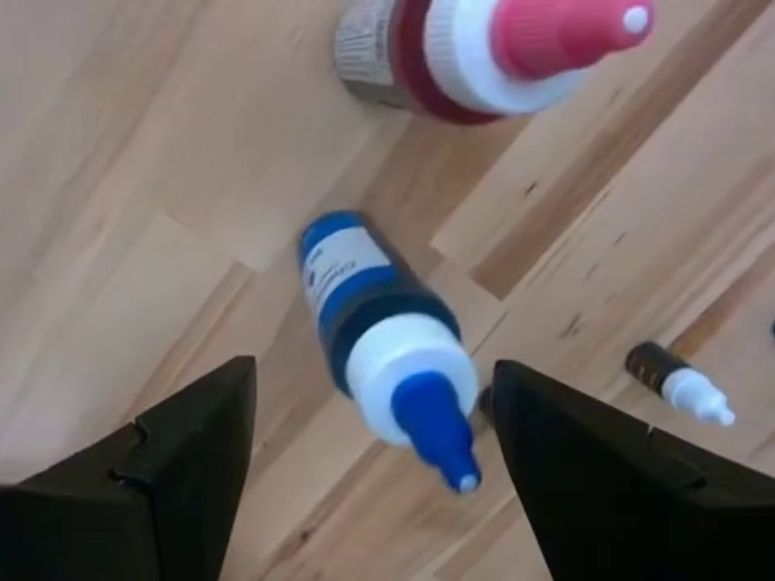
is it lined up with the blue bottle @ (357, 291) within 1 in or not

Yep.

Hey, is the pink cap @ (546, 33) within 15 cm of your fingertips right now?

Yep.

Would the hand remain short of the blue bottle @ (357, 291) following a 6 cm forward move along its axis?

Nope.

